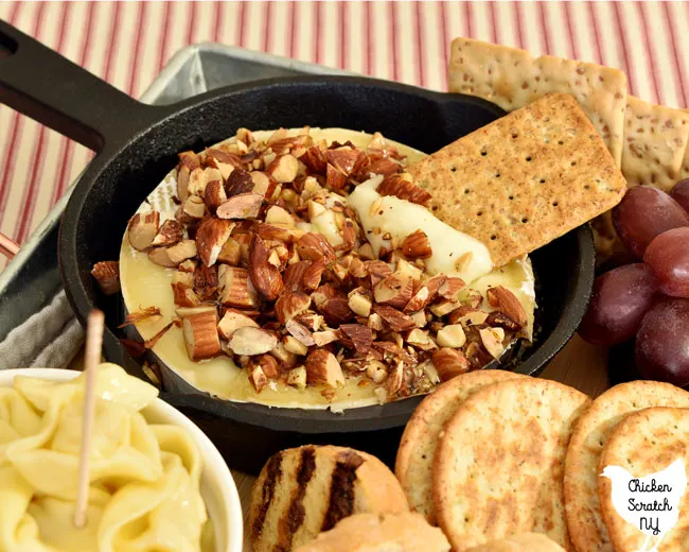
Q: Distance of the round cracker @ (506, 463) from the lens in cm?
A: Around 32.1 centimetres.
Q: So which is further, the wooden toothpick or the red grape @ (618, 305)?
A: The more distant is the red grape.
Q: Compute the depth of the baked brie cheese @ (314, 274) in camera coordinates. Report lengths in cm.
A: About 35.4 centimetres from the camera.
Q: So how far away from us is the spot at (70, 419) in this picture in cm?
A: It's roughly 28.5 centimetres from the lens.
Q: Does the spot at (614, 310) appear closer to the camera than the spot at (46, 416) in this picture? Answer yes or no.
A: no
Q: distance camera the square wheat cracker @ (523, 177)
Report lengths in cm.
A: Depth: 38.7 centimetres.
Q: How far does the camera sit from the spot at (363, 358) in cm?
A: The camera is 34.7 centimetres from the spot at (363, 358).
